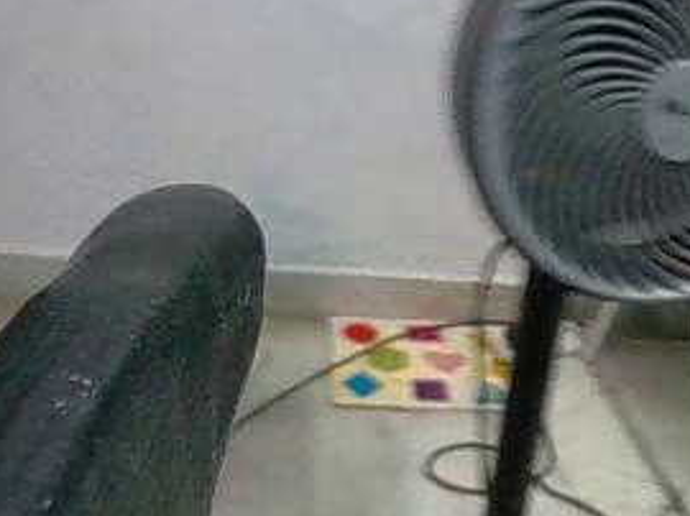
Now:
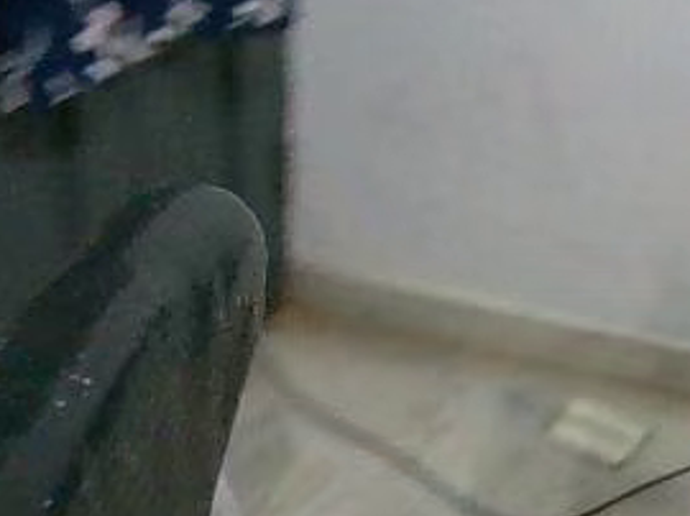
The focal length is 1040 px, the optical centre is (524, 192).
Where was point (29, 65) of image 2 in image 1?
out of view
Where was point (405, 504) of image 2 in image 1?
hidden
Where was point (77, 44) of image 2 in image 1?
out of view
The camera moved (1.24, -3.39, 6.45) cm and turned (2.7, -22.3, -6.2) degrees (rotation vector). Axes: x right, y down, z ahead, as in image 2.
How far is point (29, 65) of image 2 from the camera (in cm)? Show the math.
Same point in image 1: out of view, so can't triangulate
Estimated depth ≈ 79.0 cm
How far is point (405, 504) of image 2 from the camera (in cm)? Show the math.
Same point in image 1: hidden, so can't triangulate
Estimated depth ≈ 112.5 cm
